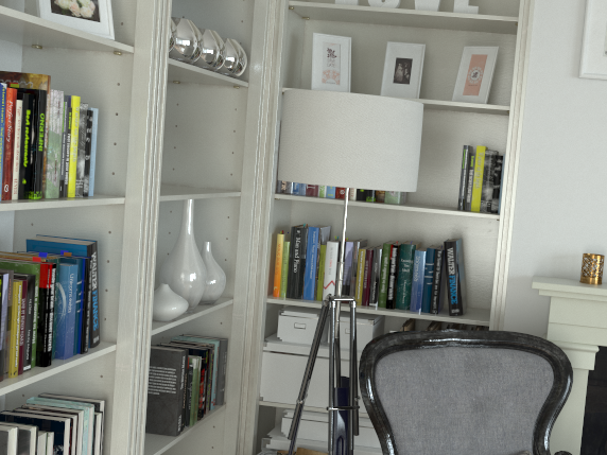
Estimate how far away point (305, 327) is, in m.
3.76
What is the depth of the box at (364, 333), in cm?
380.6
